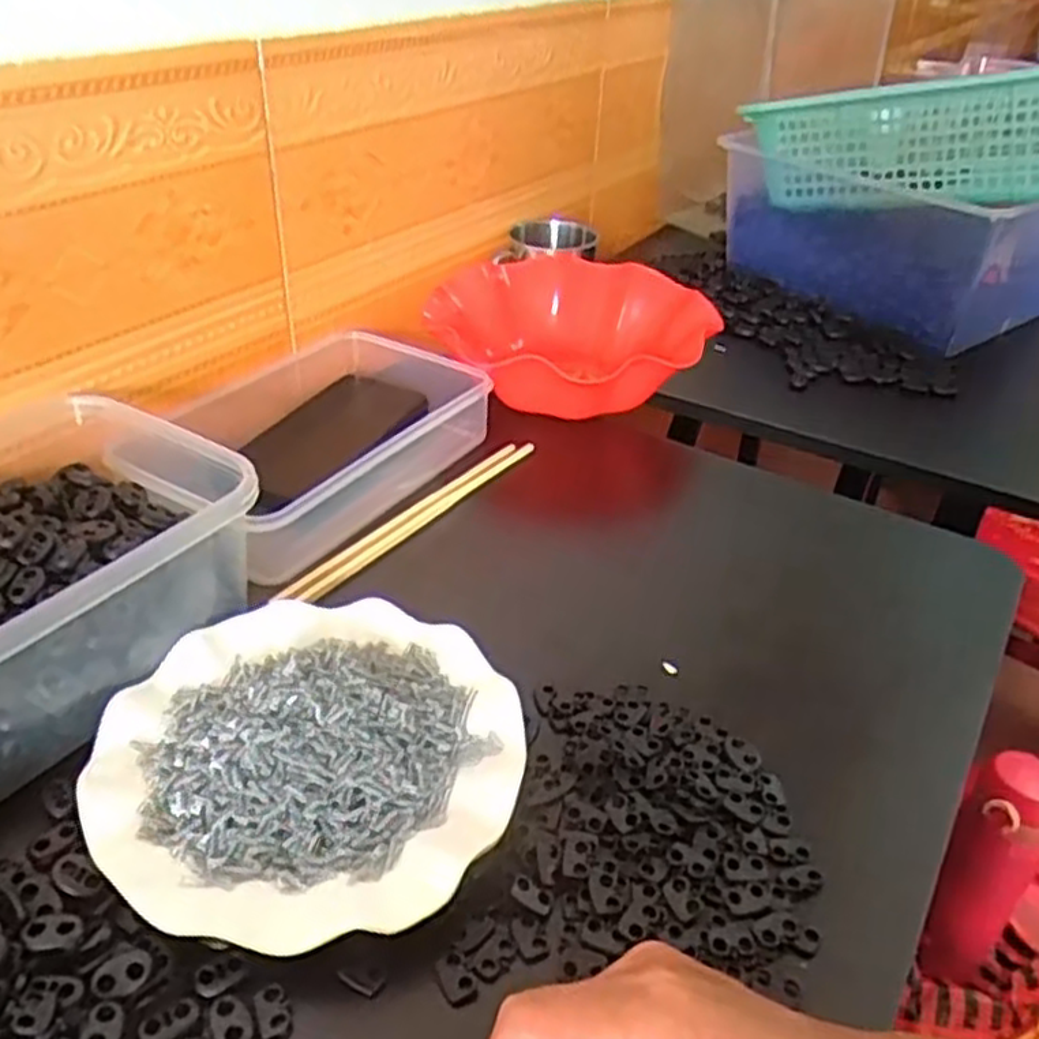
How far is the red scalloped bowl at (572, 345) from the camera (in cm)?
74.7
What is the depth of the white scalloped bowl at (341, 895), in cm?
40.0
